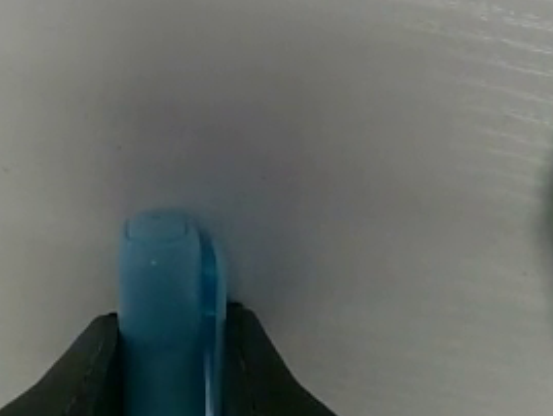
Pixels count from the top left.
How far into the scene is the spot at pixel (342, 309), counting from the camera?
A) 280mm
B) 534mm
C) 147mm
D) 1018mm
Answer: C) 147mm
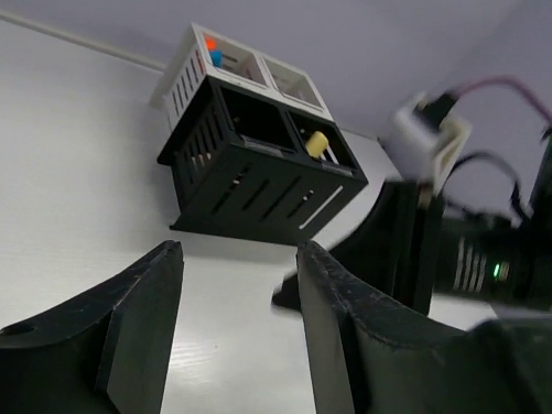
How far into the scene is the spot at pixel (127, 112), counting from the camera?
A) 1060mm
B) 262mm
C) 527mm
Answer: C) 527mm
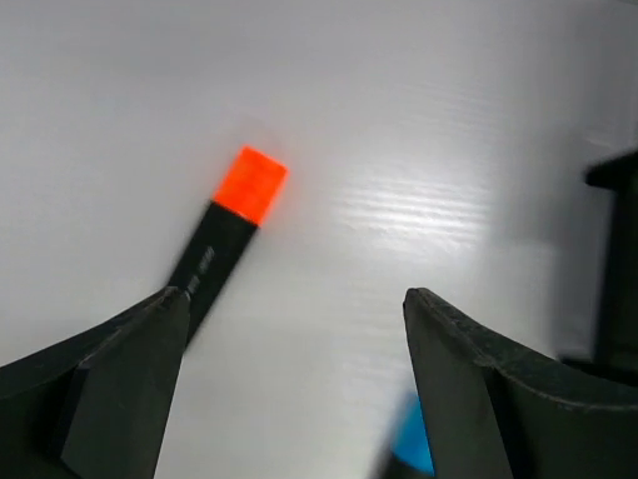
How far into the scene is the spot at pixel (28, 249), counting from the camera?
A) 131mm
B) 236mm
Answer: B) 236mm
